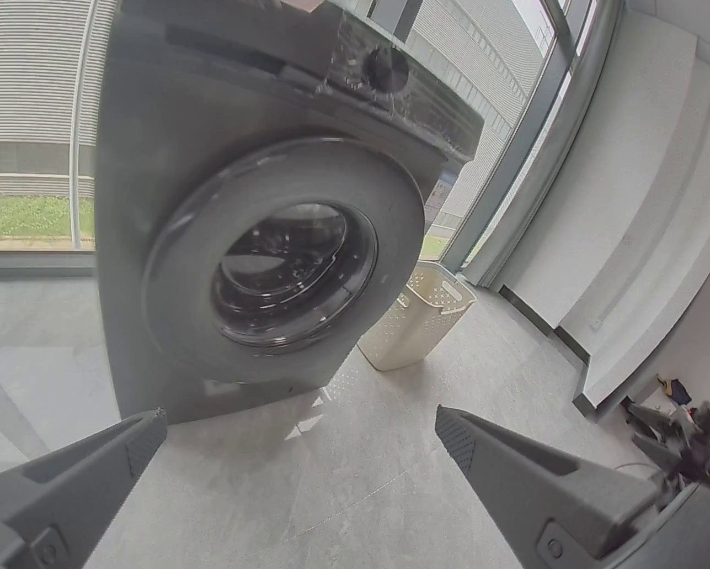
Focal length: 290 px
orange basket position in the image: not found
